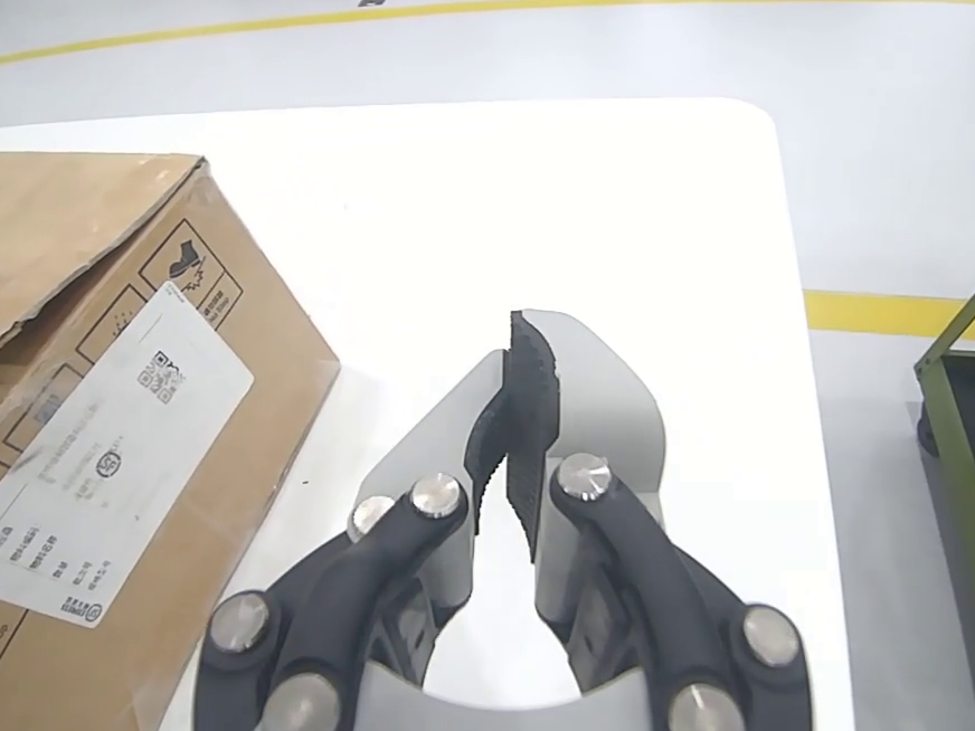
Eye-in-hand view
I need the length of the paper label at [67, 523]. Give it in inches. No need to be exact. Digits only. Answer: 5
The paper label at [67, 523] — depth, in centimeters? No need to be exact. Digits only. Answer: 20
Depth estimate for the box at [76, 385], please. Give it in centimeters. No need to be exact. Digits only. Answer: 19
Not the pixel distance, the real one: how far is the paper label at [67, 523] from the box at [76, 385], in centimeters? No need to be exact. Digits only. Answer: 5
